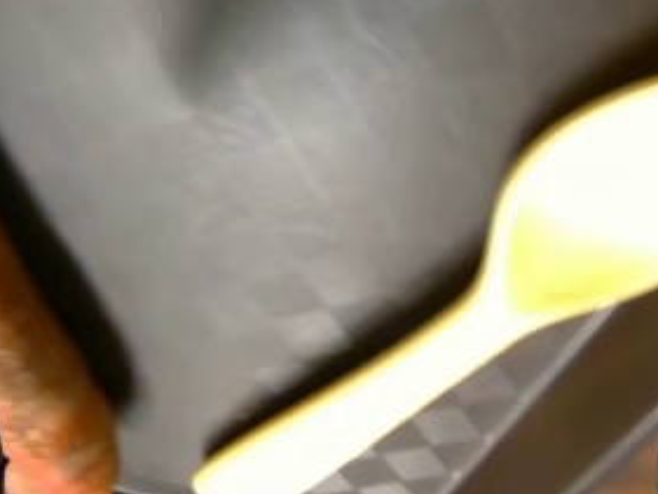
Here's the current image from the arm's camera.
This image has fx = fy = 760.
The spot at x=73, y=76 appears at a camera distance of 11.9 cm.
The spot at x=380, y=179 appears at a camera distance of 12.6 cm.
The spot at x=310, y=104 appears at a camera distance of 11.8 cm.
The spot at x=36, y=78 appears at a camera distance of 12.0 cm.
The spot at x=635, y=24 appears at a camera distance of 10.3 cm.
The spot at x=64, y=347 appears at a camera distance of 15.1 cm.
